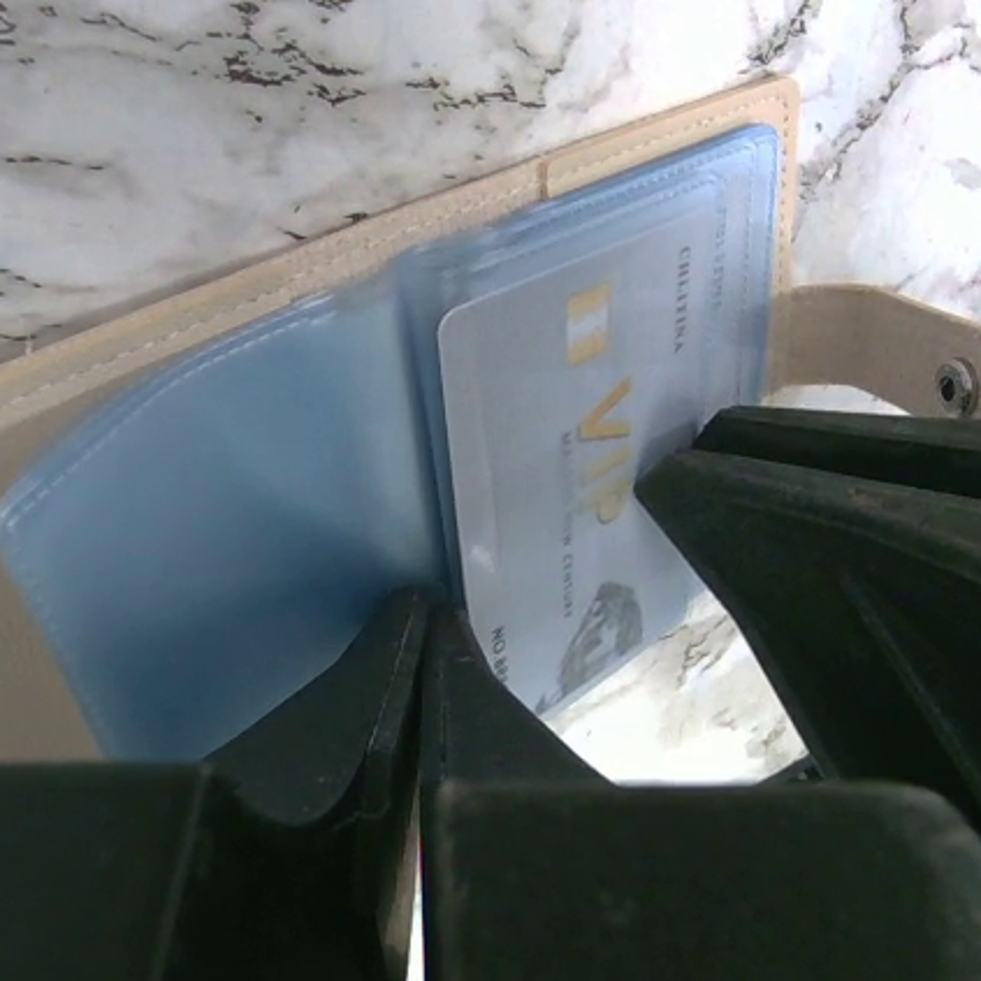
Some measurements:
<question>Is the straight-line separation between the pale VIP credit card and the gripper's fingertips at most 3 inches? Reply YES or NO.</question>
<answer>YES</answer>
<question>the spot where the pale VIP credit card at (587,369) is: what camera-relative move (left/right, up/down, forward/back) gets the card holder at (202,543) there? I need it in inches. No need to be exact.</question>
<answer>2 inches to the right, 1 inch up, 1 inch forward</answer>
